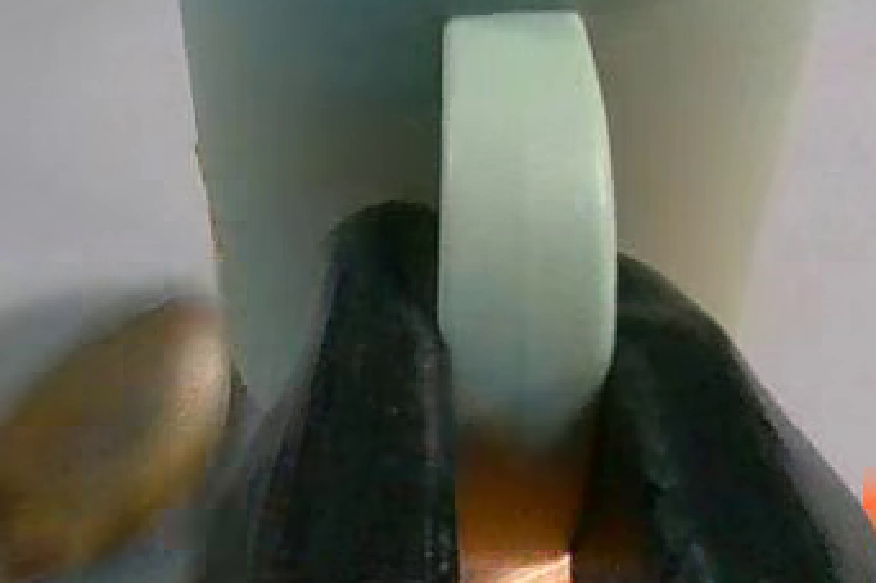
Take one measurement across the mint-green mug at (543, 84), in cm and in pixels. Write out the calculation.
Real size ~ 7.5 cm
Endpoints: (185, 33), (782, 119)
Size in the image = sqrt((782 - 185)**2 + (119 - 33)**2) = 603 px
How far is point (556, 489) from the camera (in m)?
0.074
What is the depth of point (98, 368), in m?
0.204
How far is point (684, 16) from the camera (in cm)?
10.6
